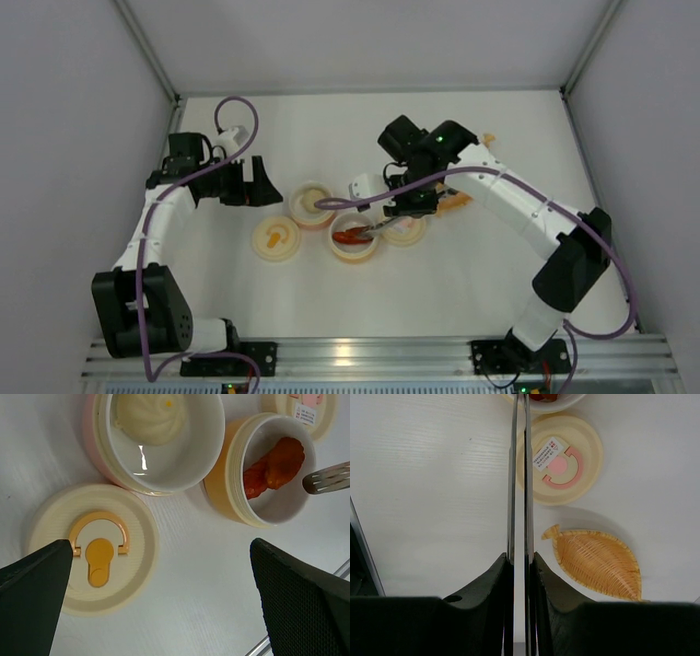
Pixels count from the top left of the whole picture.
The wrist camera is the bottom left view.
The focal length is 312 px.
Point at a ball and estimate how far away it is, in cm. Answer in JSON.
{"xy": [149, 399], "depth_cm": 23.5}
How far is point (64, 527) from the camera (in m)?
0.248
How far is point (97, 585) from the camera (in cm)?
26.5
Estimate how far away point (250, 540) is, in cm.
37.1
